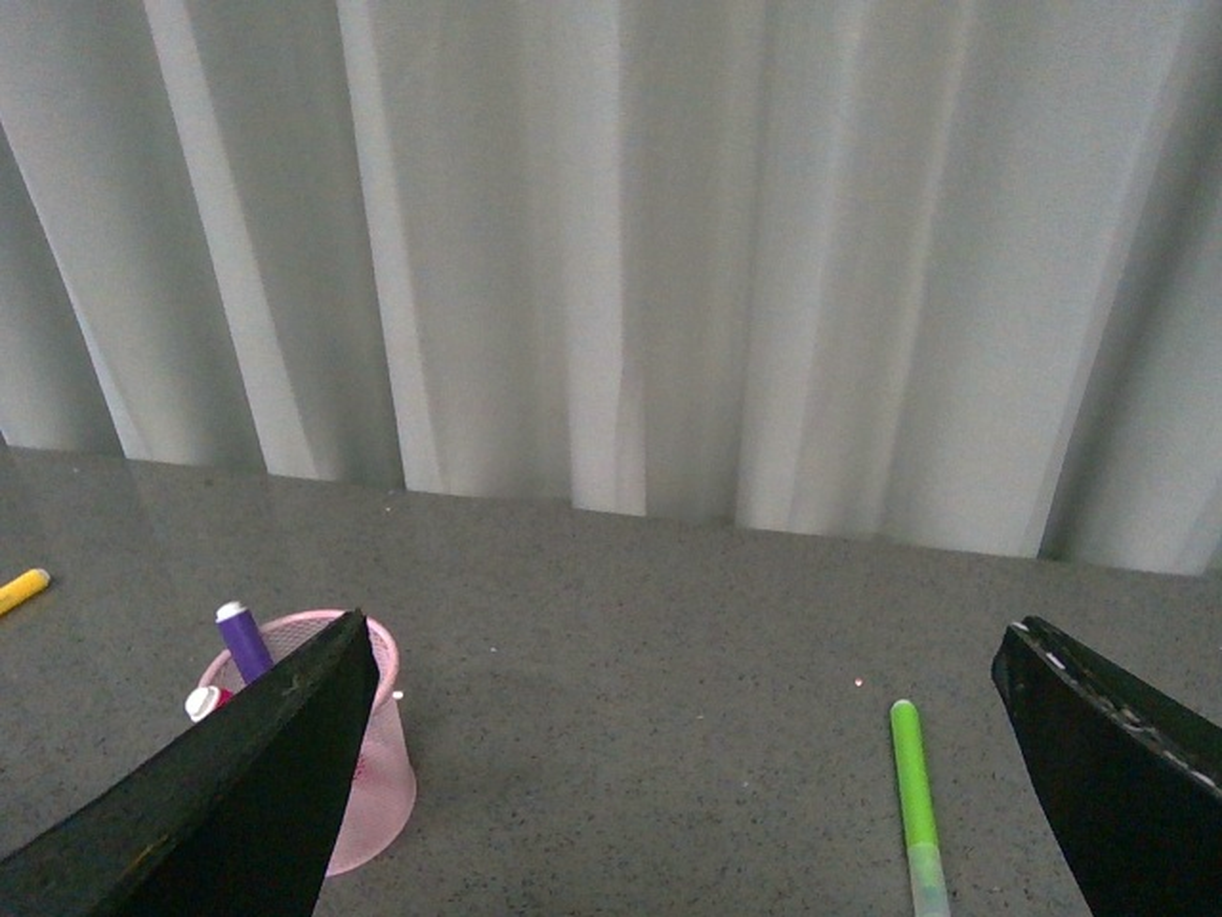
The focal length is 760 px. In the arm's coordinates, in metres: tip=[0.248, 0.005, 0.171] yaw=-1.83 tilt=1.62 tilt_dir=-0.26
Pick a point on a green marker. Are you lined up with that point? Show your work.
Green marker: pixel (917, 801)
Going straight down, the gripper lands: below the image
Gap right in the image ≈ 0.143 m
Gap up in the image ≈ 0.189 m
Image right, in the arm's axes = (cos(yaw), sin(yaw)) = (cos(-1.83), sin(-1.83)) = (-0.256, -0.967)
Image up, in the arm's axes = (-sin(yaw), cos(yaw)) = (0.967, -0.256)
Move = gap right × image right + gap up × image up = 0.143 × (-0.256, -0.967) + 0.189 × (0.967, -0.256) = (0.146, -0.187) m
Target = tip + move = (0.248, 0.005) + (0.146, -0.187) = (0.394, -0.182) m
Length of the move = √(0.146² + (-0.187)²) = 0.237 m
Lined up (within 0.02 m)? 0.237 ≥ 0.02, so no
